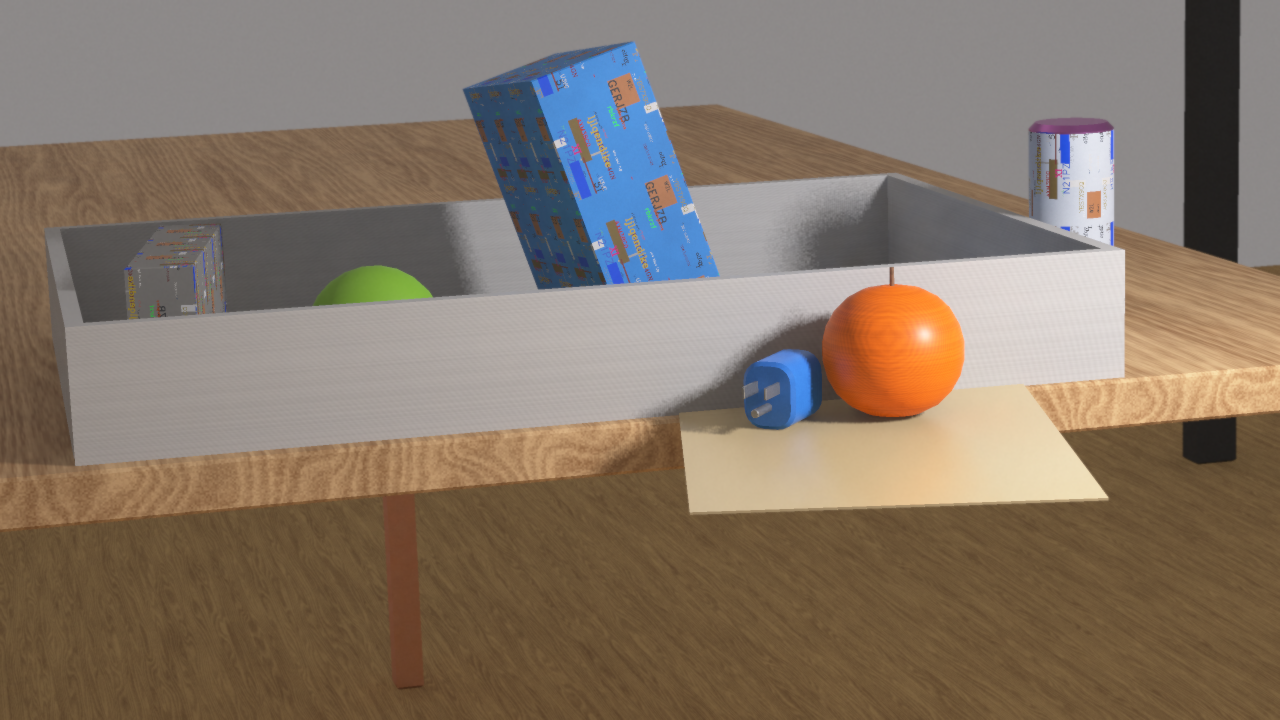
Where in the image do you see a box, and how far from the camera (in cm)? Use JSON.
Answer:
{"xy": [590, 171], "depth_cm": 152.7}

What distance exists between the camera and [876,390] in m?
1.444

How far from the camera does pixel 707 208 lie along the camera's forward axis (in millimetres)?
1894

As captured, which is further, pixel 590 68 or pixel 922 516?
pixel 922 516

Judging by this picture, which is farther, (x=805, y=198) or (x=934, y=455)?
(x=805, y=198)

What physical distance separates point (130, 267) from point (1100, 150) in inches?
23.50

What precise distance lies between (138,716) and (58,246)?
1.921 meters

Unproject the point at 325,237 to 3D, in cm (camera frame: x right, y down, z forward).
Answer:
(-21.4, -8.3, 183.2)

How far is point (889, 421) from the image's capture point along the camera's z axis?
1464 millimetres

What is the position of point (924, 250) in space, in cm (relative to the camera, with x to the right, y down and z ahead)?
(19.7, -7.6, 185.7)

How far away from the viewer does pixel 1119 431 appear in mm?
4982

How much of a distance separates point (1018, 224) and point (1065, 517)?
9.044ft

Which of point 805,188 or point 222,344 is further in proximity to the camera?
point 805,188

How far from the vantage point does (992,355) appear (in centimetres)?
154.3

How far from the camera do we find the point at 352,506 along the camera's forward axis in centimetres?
461.2

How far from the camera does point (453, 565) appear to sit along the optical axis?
4214mm

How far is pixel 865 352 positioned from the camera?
1.440m

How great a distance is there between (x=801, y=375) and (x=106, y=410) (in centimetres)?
37.2
